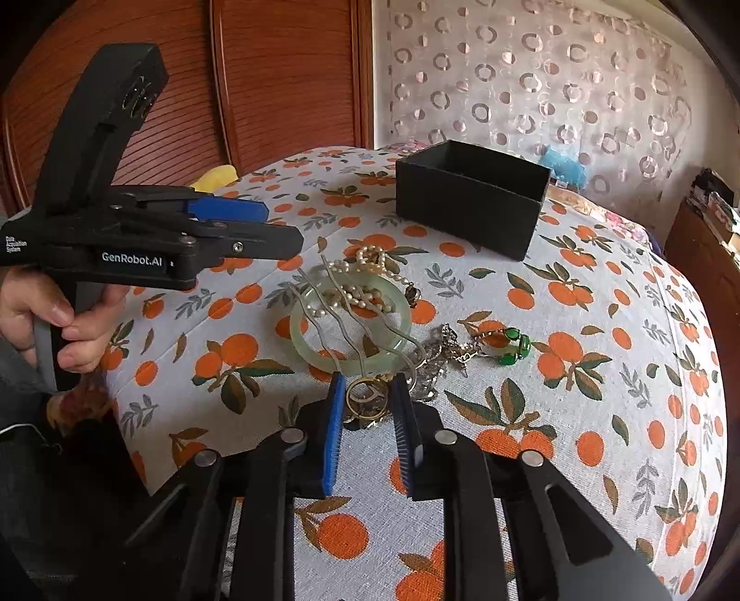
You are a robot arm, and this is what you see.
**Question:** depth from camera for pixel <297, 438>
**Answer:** 3.0 in

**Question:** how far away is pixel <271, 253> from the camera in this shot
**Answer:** 5.4 in

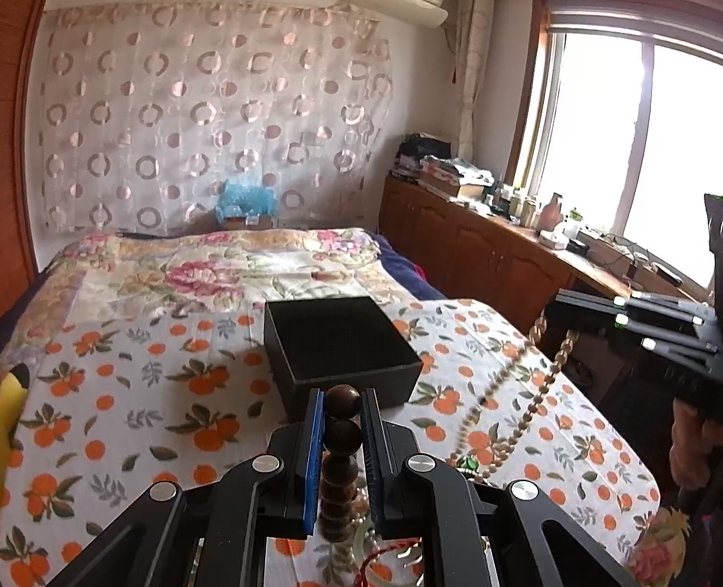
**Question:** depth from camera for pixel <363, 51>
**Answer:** 70.3 in

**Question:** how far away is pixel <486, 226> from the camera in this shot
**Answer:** 63.2 in

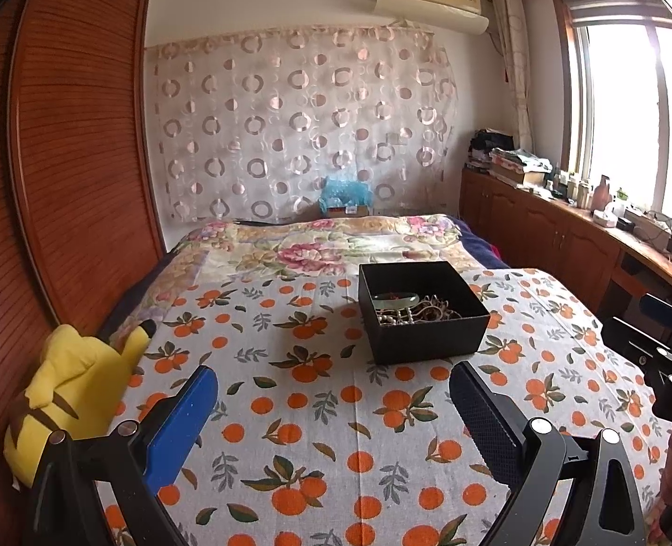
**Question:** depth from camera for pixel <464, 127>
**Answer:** 76.5 in

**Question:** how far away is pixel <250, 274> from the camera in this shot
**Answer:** 41.8 in

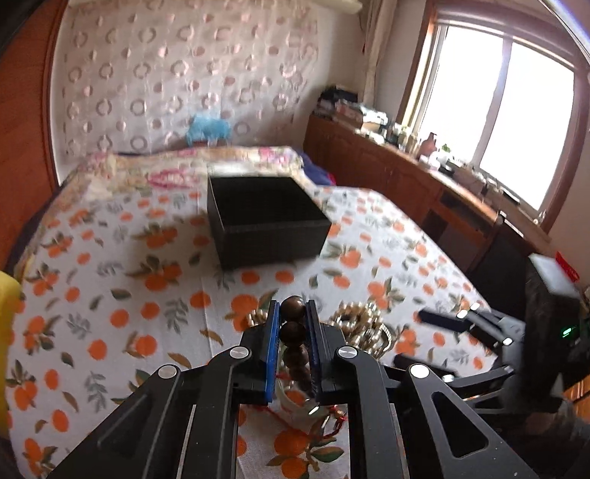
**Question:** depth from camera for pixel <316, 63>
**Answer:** 69.2 in

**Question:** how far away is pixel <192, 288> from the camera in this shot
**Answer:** 8.7 in

